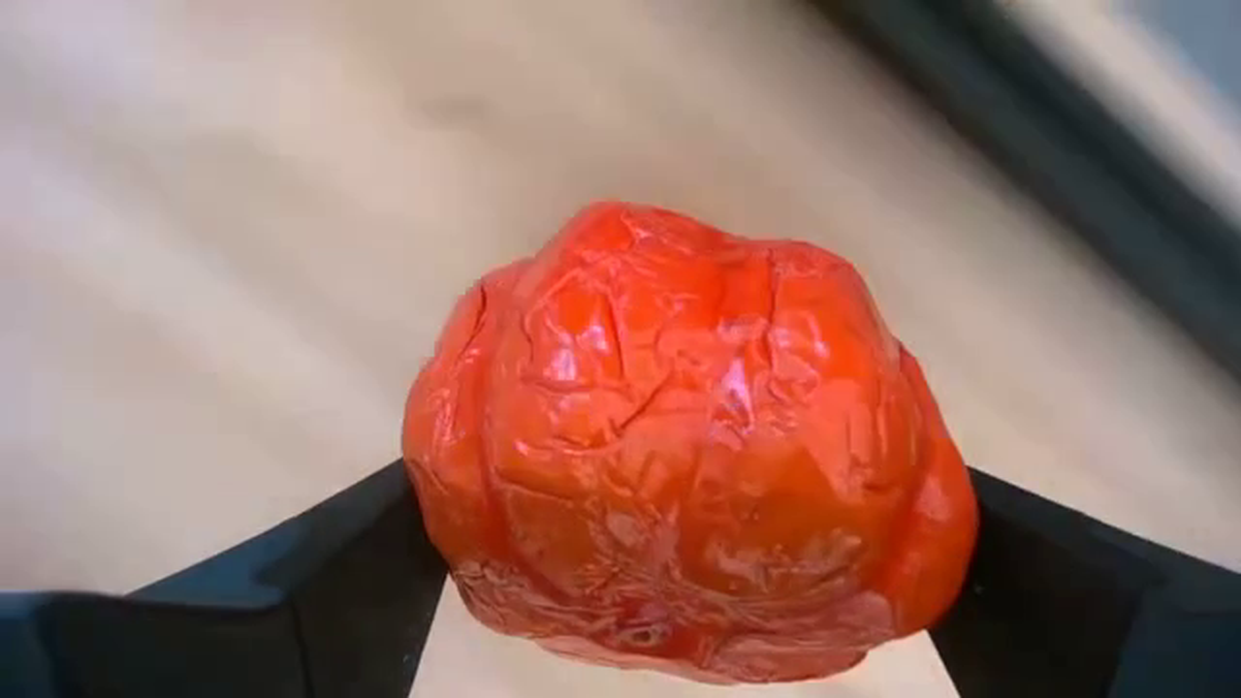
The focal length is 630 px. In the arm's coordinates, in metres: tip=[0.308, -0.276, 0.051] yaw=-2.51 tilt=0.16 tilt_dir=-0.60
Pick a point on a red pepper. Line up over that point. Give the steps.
Red pepper: at (677, 446)
Where the gripper would land: (676, 461)
Error right in the picture ≈ -0.001 m
Error up in the picture ≈ 0.017 m
Picture right, in the arm's axes = (cos(yaw), sin(yaw)) = (cos(-2.51), sin(-2.51)) = (-0.807, -0.590)
Picture up, in the arm's axes = (-sin(yaw), cos(yaw)) = (0.590, -0.807)
Move = error right × picture right + error up × picture up = -0.001 × (-0.807, -0.590) + 0.017 × (0.590, -0.807) = (0.011, -0.013) m
New position = tip + move = (0.308, -0.276) + (0.011, -0.013) = (0.319, -0.289) m
Length of the move = √(0.011² + (-0.013)²) = 0.017 m
Lined up before moving (within 0.02 m)? 0.017 < 0.02, so yes
